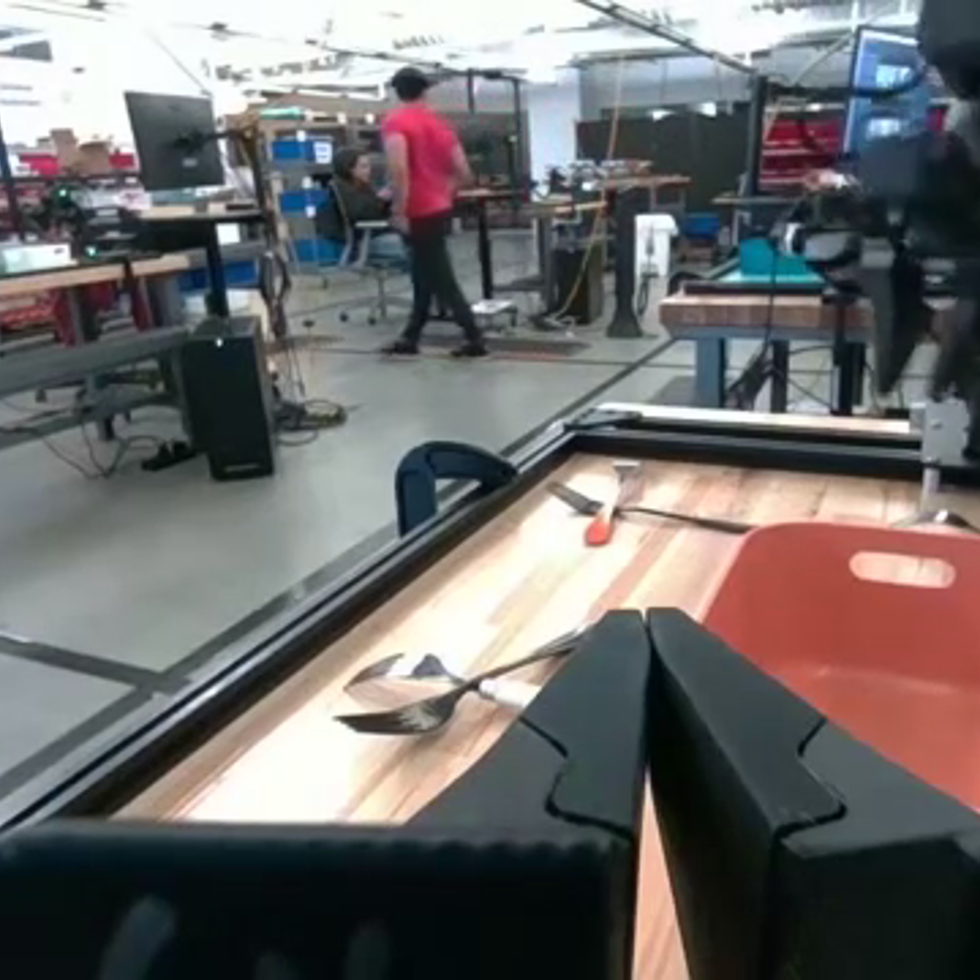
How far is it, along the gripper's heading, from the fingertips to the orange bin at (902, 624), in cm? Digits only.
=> 28.6
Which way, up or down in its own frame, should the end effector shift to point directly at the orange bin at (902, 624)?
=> down
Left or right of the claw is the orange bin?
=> right
